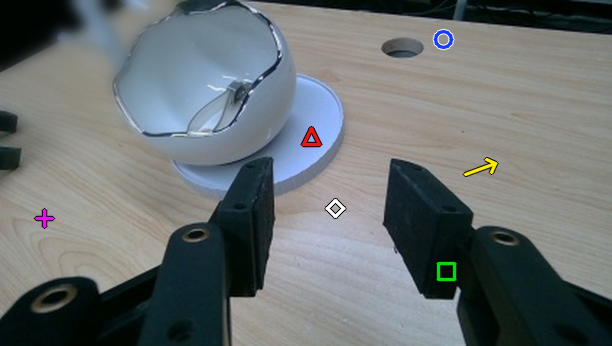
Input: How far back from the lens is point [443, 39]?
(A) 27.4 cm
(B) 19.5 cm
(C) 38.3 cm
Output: (C)
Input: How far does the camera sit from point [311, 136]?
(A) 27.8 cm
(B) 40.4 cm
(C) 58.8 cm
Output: (A)
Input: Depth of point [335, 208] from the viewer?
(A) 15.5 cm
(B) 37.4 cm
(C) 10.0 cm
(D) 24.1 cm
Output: (D)
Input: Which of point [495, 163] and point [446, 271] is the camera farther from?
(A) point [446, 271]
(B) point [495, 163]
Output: (B)
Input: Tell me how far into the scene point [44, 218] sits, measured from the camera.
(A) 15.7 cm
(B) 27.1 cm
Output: (B)
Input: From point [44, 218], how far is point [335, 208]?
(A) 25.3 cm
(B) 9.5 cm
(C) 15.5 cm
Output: (A)
